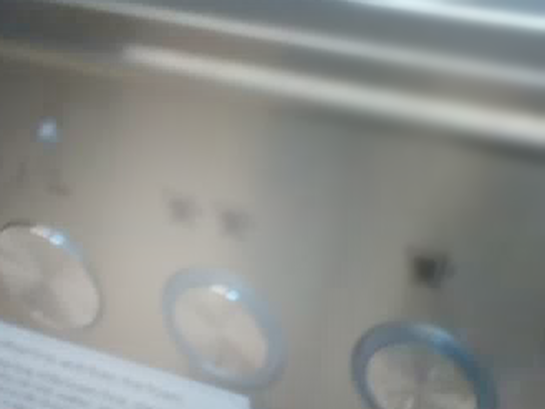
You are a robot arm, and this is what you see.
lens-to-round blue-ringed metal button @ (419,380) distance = 129 mm
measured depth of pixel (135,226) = 139 mm
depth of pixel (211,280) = 138 mm
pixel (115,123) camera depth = 131 mm
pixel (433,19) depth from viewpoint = 104 mm
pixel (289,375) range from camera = 141 mm
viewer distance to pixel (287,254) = 128 mm
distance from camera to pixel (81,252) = 148 mm
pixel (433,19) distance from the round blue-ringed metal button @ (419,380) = 49 mm
